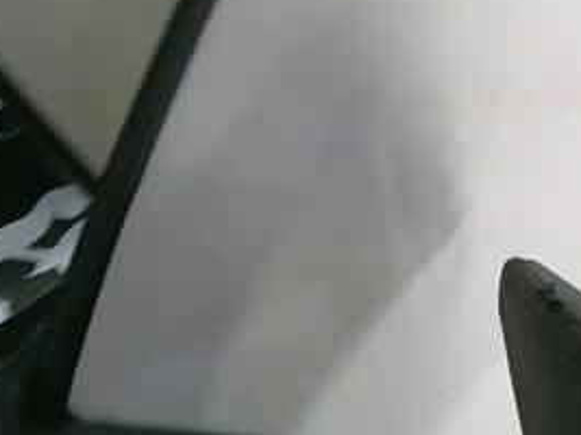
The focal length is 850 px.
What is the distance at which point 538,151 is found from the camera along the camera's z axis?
0.190 meters

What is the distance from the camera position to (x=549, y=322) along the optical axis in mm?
119

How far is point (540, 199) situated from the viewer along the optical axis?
0.195 m

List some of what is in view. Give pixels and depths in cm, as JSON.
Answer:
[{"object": "top cream plate", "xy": [549, 29], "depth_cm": 18.0}]

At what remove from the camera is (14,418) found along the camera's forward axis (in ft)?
0.302
